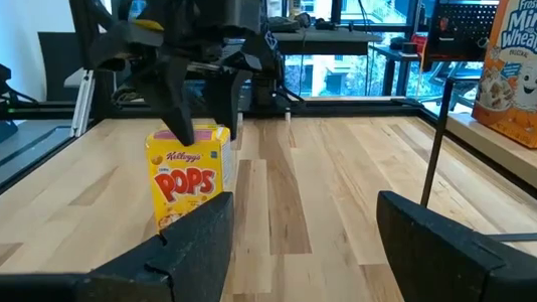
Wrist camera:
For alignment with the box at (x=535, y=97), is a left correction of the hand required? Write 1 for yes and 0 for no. 0
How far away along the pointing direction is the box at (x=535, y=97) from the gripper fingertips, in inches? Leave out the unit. 4.7
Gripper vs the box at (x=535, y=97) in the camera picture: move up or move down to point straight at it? up
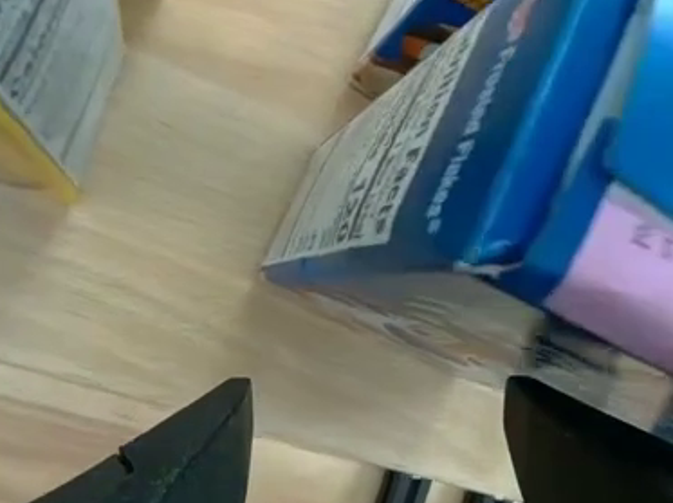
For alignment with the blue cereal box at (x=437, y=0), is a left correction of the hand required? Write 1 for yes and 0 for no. 0
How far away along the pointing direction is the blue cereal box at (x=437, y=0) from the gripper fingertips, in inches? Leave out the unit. 1.5
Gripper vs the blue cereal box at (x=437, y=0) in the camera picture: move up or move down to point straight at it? up
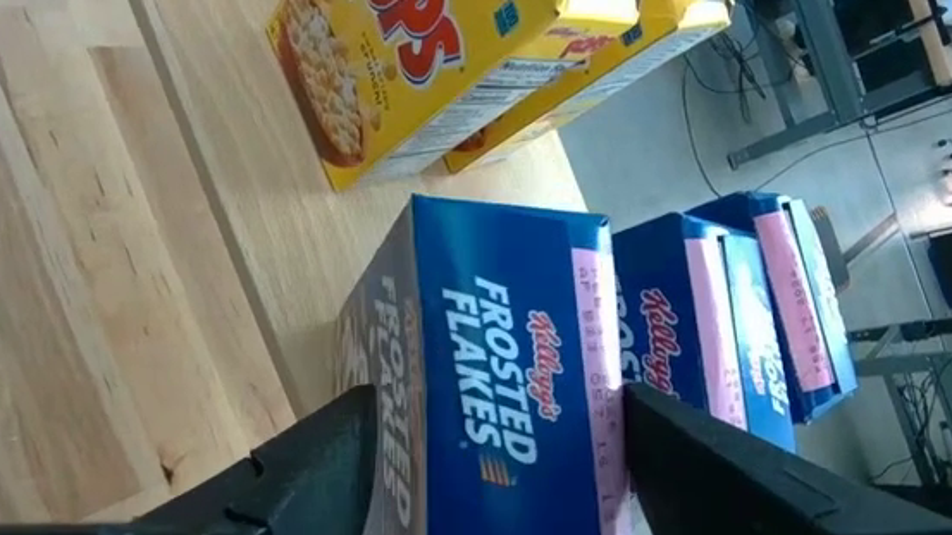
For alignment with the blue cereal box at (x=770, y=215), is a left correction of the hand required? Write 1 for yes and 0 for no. 0
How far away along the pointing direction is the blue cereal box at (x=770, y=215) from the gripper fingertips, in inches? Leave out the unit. 2.9
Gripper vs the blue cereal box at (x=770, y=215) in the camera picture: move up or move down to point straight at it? up
